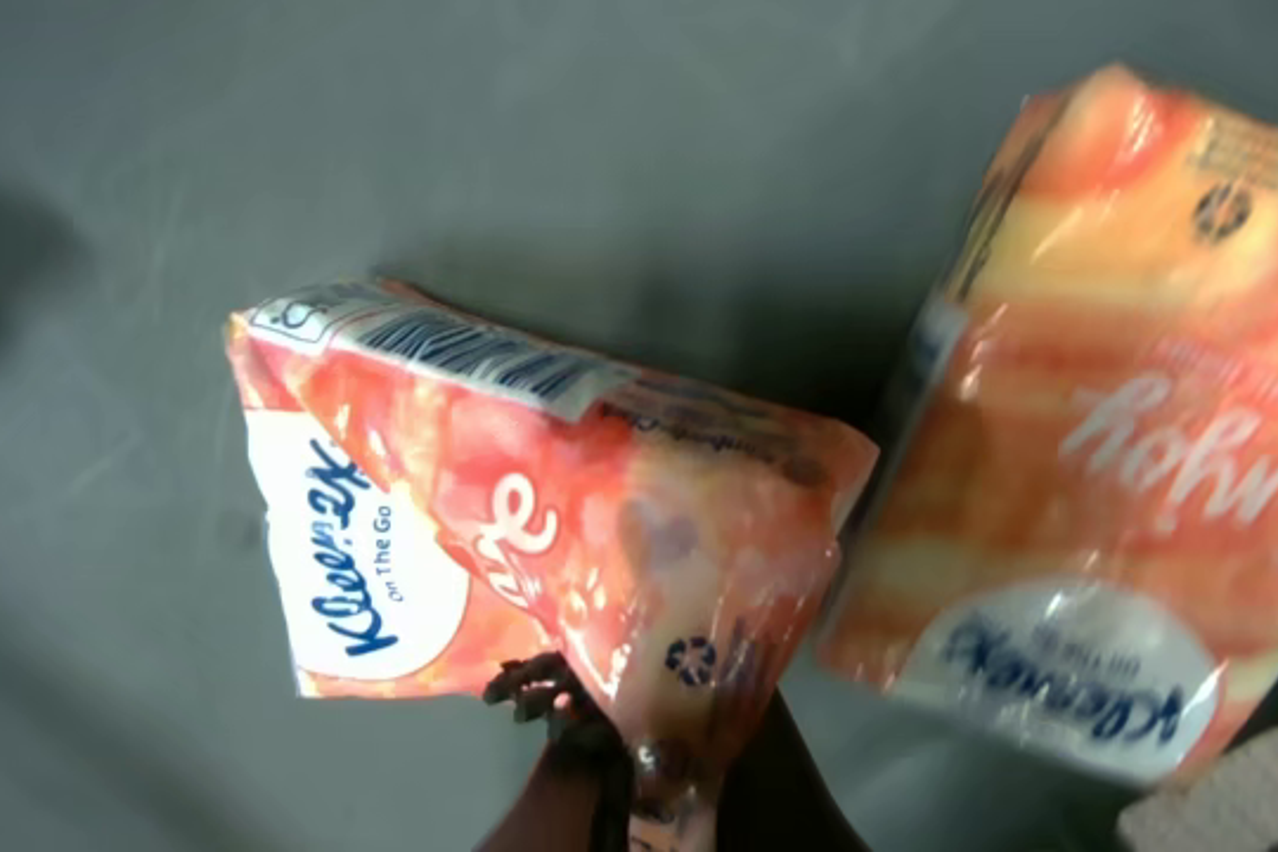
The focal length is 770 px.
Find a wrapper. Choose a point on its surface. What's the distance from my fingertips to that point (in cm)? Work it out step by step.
Where the fingertips would meet: pixel (674, 699), depth ≈ 9.5 cm
Wrapper: pixel (1165, 394), depth ≈ 7.7 cm
Ahead = object depth − fingertip depth = 7.7 − 9.5 = -1.8 cm
Right of the fingertips ≈ 5.0 cm
Down from the fingertips ≈ -3.7 cm
Distance = √(ahead² + right² + down²) = √((-1.8)² + 5.0² + (-3.7)²) = 6.5 cm
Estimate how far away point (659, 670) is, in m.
0.070
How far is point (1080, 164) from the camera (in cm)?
7.4
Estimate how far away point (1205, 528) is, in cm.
8.1
